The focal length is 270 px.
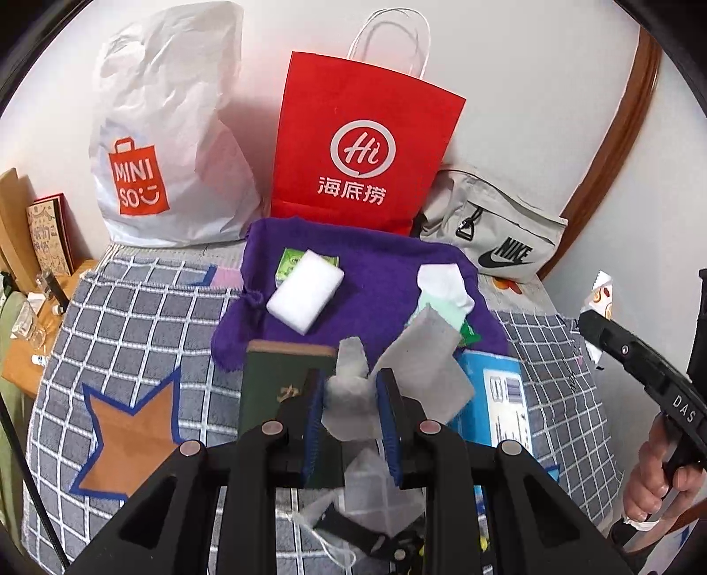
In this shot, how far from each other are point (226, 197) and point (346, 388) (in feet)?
0.976

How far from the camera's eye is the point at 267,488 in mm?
55

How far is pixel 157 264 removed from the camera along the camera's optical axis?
0.977 ft

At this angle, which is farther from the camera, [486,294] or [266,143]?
[486,294]

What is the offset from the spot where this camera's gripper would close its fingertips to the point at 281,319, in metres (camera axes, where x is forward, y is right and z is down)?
(0.146, -0.070, -0.023)

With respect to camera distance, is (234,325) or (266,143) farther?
(266,143)

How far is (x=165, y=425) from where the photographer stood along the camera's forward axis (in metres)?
0.196

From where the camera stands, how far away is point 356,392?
11.6 centimetres

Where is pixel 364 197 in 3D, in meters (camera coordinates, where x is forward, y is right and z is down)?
(0.369, 0.021, -0.160)

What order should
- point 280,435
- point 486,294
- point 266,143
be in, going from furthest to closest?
point 486,294
point 266,143
point 280,435

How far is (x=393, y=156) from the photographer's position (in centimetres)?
31.9

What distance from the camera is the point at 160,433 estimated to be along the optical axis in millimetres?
189

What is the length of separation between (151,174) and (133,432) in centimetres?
26.5

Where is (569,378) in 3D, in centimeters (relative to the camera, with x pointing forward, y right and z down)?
(37.2, 41.2, 13.3)

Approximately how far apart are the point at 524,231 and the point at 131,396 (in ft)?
2.079

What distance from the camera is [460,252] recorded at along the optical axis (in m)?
0.428

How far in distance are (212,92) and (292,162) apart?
155mm

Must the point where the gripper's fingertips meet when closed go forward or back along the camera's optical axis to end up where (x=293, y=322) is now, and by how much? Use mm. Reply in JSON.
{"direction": "forward", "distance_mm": 145}

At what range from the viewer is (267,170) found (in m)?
0.390

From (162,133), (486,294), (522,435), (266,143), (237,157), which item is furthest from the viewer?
(486,294)

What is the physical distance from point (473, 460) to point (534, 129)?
0.620m

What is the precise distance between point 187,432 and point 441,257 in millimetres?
430

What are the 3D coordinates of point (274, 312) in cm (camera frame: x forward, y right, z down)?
(27.6, -7.9, 0.5)

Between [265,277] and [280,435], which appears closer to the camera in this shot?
[280,435]

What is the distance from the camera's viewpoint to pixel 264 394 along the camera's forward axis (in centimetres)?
19.2

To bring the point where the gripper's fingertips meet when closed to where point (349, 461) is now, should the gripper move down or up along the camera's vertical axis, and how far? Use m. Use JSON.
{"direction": "down", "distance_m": 0.111}

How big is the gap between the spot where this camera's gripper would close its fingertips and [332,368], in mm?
92
